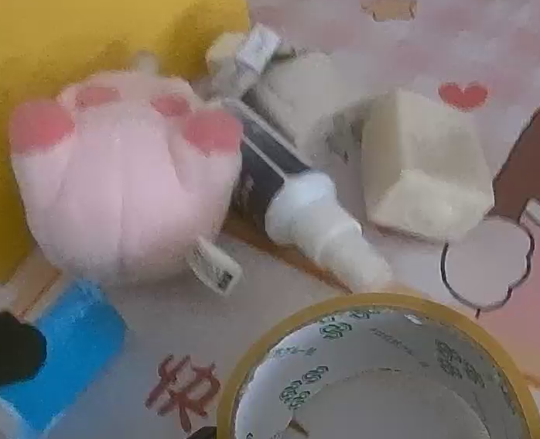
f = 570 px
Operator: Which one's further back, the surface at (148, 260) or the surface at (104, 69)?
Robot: The surface at (104, 69).
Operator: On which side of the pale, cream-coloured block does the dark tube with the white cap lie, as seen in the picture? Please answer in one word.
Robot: Left
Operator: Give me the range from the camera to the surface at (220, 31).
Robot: 33.3 centimetres.
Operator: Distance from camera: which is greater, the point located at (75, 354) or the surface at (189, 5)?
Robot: The surface at (189, 5).
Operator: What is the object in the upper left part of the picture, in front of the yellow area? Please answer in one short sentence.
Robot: It is a pink plush toy with darker pink patches.
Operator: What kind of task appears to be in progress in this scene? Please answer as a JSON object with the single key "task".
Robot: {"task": "handling assorted objects on a tabletop"}
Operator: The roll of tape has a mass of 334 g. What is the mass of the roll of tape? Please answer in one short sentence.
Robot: The roll of tape has a mass of 334 g.
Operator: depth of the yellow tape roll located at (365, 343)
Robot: 15.2 centimetres.
